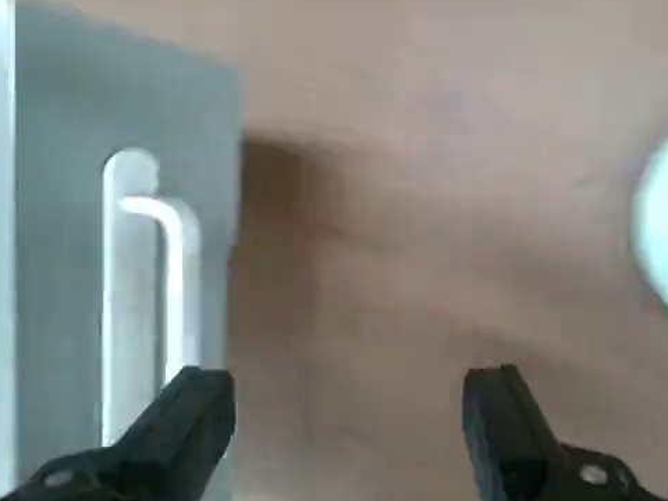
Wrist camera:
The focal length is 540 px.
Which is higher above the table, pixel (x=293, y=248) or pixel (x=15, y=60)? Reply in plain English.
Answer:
Of pixel (x=293, y=248) and pixel (x=15, y=60), pixel (x=15, y=60) is higher.
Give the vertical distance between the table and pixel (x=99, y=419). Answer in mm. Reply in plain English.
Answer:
Measured up from the table, pixel (x=99, y=419) is at 265mm.
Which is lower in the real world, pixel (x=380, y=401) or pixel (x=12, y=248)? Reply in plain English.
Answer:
The one that's lower is pixel (x=380, y=401).
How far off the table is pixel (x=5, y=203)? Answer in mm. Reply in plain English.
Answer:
Pixel (x=5, y=203) is 299mm above the table.
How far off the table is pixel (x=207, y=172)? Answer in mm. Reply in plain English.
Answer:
Pixel (x=207, y=172) is 187mm above the table.
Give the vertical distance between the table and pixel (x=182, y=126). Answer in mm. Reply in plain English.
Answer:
Relative to the table, the height of pixel (x=182, y=126) is 207mm.
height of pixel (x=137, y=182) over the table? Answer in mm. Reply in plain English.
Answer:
Pixel (x=137, y=182) is 245mm above the table.
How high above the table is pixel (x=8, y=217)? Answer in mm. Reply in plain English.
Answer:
Pixel (x=8, y=217) is 299mm above the table.
